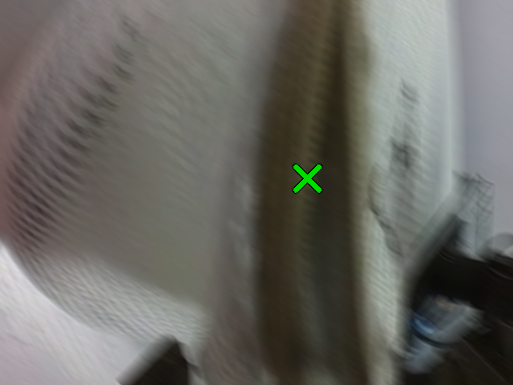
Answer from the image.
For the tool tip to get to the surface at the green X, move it 0.00 meters to the left, 0.06 meters up and 0.01 meters back.
